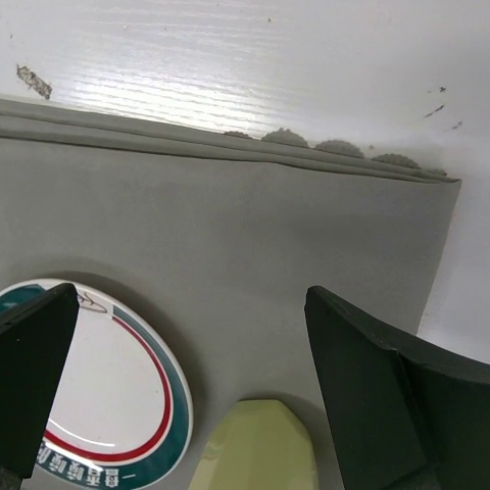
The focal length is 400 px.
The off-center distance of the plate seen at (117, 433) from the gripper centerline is 70 mm left.
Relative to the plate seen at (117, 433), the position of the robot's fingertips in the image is higher.
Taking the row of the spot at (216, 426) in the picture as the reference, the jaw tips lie above it.
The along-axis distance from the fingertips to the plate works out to 13 mm.
